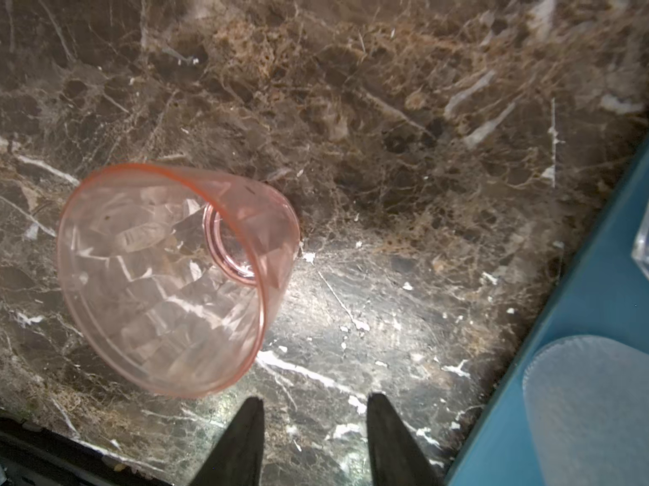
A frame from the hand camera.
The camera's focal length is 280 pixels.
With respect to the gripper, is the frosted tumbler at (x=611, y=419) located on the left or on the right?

Hmm, right.

